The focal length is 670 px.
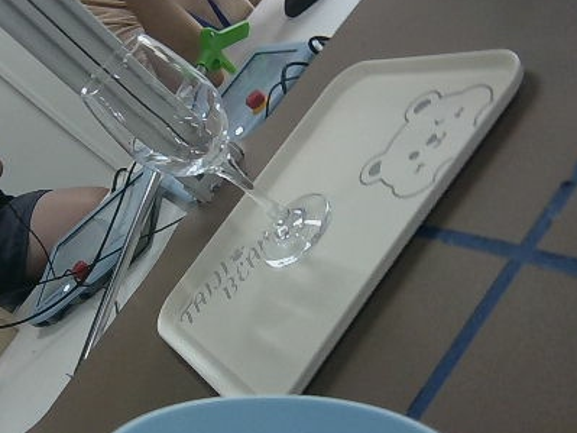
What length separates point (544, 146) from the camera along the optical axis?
16.15 inches

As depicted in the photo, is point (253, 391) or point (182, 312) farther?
point (182, 312)

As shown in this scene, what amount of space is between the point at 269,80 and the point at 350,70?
39.6cm

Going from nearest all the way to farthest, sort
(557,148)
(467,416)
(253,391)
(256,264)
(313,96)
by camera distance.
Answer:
(467,416), (557,148), (253,391), (256,264), (313,96)

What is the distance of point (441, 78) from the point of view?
20.93 inches

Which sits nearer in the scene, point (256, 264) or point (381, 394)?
point (381, 394)

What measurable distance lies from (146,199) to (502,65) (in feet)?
2.07

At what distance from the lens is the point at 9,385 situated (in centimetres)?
106.8

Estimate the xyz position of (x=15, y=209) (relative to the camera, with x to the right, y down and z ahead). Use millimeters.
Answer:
(-611, -16, 1457)

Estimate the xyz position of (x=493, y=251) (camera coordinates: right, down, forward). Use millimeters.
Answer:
(113, 19, 386)

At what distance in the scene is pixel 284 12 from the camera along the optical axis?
130.1 cm

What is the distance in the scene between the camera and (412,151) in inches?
19.59

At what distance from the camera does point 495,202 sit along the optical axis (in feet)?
1.34

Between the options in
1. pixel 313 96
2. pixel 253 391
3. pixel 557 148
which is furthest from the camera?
pixel 313 96

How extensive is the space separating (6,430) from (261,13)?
36.84 inches

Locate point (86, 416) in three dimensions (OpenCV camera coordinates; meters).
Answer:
(-0.184, 0.182, 0.598)

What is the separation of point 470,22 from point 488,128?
14.9cm

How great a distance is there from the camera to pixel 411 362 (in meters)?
0.38

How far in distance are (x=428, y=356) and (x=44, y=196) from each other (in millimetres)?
1252

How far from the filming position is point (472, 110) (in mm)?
478

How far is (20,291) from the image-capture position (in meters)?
1.31

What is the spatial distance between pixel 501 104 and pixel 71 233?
95.4cm

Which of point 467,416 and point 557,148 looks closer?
point 467,416
